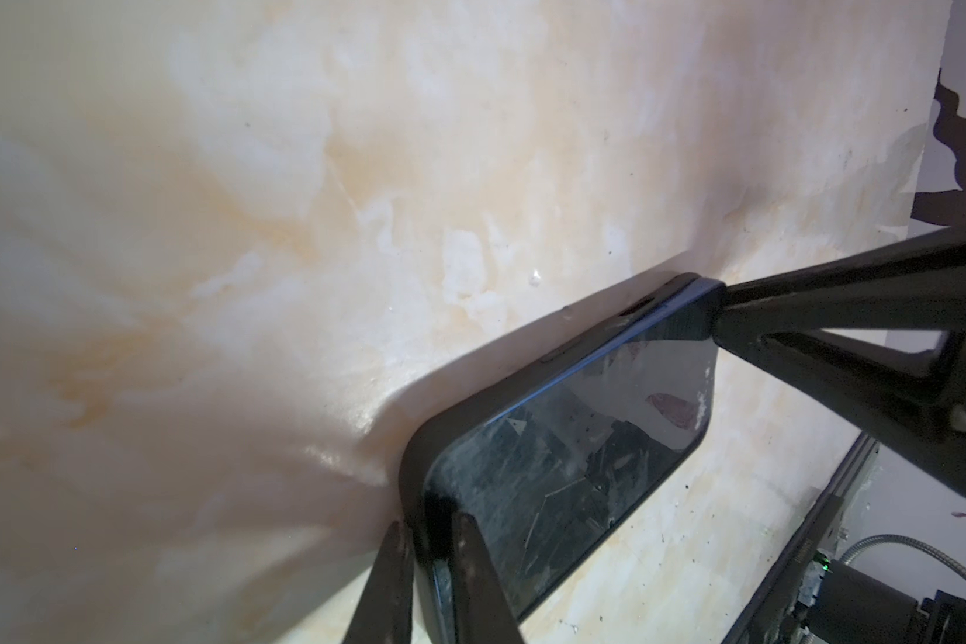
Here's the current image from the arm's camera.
The phone located at (549, 455) within 0.02 meters of the fingers' ends?

no

